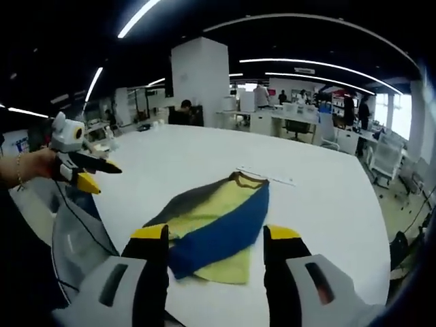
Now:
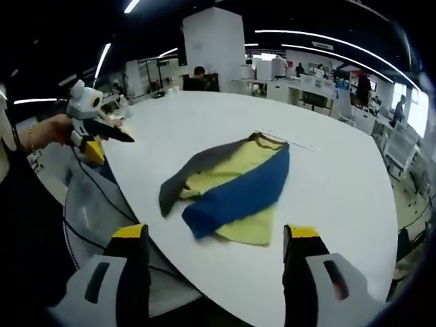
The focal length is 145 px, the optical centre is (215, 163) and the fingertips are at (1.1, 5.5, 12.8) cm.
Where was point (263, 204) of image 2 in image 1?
[240, 245]
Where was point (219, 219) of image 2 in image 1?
[198, 261]
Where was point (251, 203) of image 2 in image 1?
[229, 244]
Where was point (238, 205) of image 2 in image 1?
[217, 246]
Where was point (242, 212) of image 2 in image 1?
[219, 254]
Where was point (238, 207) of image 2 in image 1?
[216, 248]
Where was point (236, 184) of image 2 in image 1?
[215, 226]
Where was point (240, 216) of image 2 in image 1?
[218, 258]
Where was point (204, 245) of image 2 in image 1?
[184, 285]
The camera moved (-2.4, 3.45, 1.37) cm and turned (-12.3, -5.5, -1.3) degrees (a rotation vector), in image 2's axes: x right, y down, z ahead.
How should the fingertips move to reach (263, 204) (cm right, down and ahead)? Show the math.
In image 1: (240, 245)
Lens distortion: noticeable, but triangulation still works here
With the camera's turn undone = (240, 245) rotated by (12.3, 5.5, 1.3) degrees = (250, 210)
Parallax in x = 250 - 263 = -13 px
Pixels from centre = 250 - 215 = 35 px
Depth = (focal length × move right - pixels from centre × move ahead) / parallax = (145 × (-2.4) - 35 × 1.37) / (-13) = (-348 - 47.95) / (-13) = -395.95 / (-13) = 30.5 cm
Right of the camera ≈ 10.7 cm
Down from the camera ≈ 9.1 cm
From the fingertips = (right, down, depth) - fingertips = (10.7, 9.1, 30.5) - (1.1, 5.5, 12.8) = (9.6, 3.6, 17.7) cm
If I closed now, would that point be between the fingertips? no
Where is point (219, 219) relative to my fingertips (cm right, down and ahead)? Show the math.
In image 1: (198, 261)
Lens distortion: too large to triangulate
Estimated depth ≈ 27.3 cm
Right of the camera ≈ 0.8 cm
Down from the camera ≈ 11.2 cm
From the fingertips = (right, down, depth) - fingertips = (0.8, 11.2, 27.3) - (1.1, 5.5, 12.8) = (-0.3, 5.7, 14.5) cm
If I closed now, would that point be between the fingertips? no
